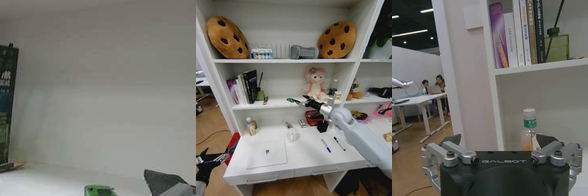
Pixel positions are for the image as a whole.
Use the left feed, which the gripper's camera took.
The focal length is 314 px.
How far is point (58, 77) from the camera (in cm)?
66.1
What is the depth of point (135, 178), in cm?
55.2
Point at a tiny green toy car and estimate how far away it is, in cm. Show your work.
Pixel: (100, 193)
Edge pixels: (84, 194), (116, 194)
Apparent size = 116 - 84 = 32 px
True size ≈ 4.1 cm
Depth = focal length × true size / apparent size = 314 × 4.1 / 32 = 40.2 cm
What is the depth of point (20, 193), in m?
0.462
